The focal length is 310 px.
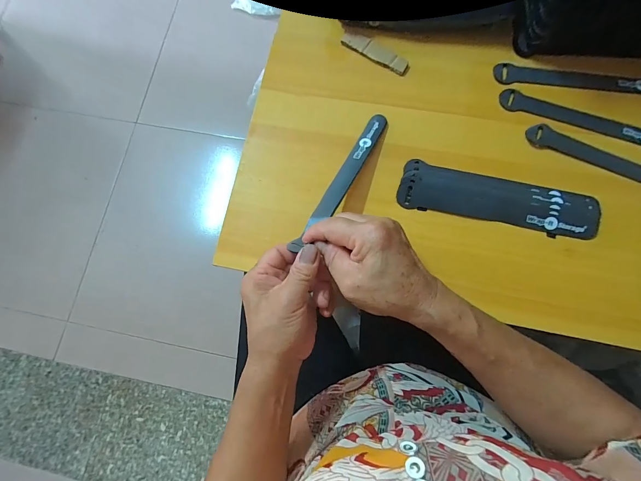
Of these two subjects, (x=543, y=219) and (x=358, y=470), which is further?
(x=543, y=219)

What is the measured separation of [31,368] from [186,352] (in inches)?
16.61

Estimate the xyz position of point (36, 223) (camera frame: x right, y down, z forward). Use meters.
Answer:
(-1.031, -0.061, 1.125)

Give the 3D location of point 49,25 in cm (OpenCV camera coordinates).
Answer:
(-107.0, -85.0, 122.2)

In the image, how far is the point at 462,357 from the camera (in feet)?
0.84

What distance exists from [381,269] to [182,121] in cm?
94.9

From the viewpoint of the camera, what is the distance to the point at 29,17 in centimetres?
119.4

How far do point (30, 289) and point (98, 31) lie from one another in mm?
1073

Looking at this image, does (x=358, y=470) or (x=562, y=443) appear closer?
(x=358, y=470)

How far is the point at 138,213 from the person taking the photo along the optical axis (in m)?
0.85

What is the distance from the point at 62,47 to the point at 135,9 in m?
0.37

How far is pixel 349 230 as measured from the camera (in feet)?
0.79

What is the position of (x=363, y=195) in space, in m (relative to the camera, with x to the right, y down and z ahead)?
(0.048, -0.049, 0.341)

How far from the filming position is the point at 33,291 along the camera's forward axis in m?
1.12

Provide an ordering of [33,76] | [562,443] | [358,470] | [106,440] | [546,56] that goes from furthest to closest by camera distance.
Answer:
[33,76] > [106,440] > [546,56] > [562,443] > [358,470]

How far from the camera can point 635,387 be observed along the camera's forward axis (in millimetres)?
654

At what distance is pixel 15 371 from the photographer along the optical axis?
83.5 centimetres

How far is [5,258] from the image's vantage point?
3.573 feet

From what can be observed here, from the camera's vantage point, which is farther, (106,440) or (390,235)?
(106,440)

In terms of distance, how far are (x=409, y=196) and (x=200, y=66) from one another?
903 mm

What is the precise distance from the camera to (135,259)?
818mm

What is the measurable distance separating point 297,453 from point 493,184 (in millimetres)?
340

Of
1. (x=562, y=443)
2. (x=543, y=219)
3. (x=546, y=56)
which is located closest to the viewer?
(x=562, y=443)
